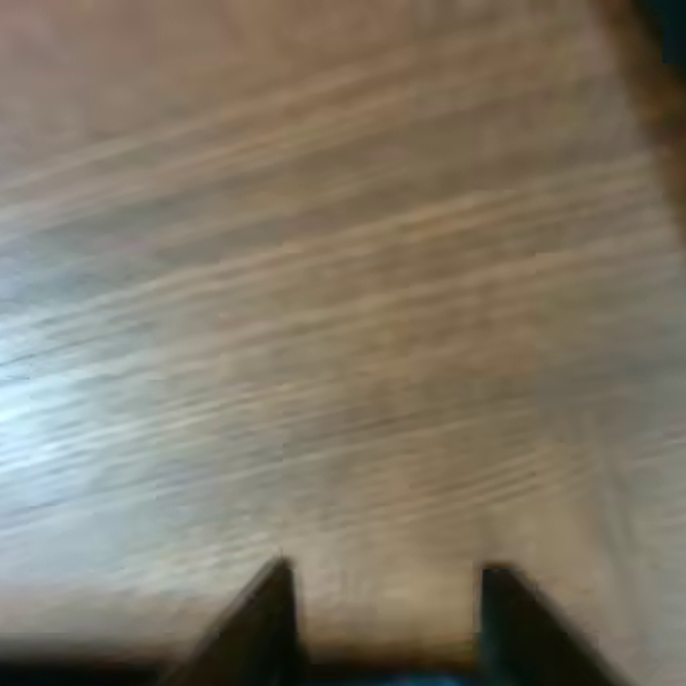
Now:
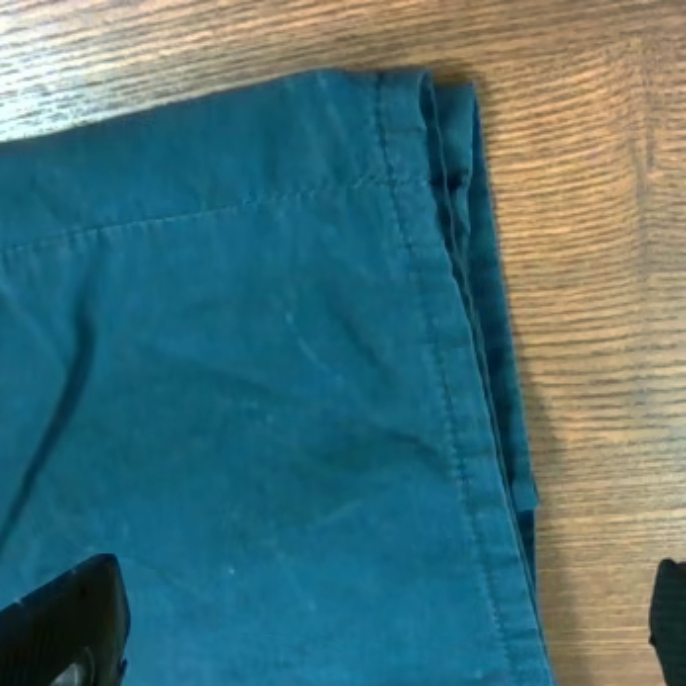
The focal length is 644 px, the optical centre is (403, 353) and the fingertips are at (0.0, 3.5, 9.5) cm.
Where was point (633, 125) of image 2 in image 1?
[602, 505]
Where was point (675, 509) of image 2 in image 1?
out of view
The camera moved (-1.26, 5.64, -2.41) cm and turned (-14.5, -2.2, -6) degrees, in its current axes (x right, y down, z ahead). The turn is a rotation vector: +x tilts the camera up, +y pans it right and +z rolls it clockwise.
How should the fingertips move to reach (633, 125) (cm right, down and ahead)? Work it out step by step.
Same point in image 1: (602, 505)
Lens distortion: small
With the camera's turn undone = (602, 505) rotated by (14.5, 2.2, 6) degrees = (615, 361)
Shift in y = 361 - 125 = 236 px
Pixels from centre = 361 - 353 = 8 px
Depth = (focal length * move down - pixels from centre * move ahead) / shift = (644 * 5.64 - 8 * (-2.41)) / 236 = (3632.16 - (-19.28)) / 236 = 3651.44 / 236 = 15.5 cm
Right of the camera = (x - centre x) * depth / focal length = (633 - 403) * 15.5 / 644 = 5.5 cm
Down from the camera = (y - centre y) * depth / focal length = (125 - 353) * 15.5 / 644 = -5.5 cm
Offset = (right, down, depth) - fingertips = (5.5, -5.5, 15.5) - (0.0, 3.5, 9.5) = (5.5, -9.0, 6.0) cm
Is that point where the fingertips would close? no
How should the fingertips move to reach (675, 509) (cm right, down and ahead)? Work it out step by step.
Same point in image 1: out of view, so can't triangulate
Depth by eye: about 18.9 cm
Right of the camera = (x - centre x) * depth / focal length = (675 - 403) * 18.9 / 644 = 8.0 cm
Down from the camera = (y - centre y) * depth / focal length = (509 - 353) * 18.9 / 644 = 4.6 cm
Offset = (right, down, depth) - fingertips = (8.0, 4.6, 18.9) - (0.0, 3.5, 9.5) = (8.0, 1.1, 9.4) cm
Is that point where the fingertips would close? no
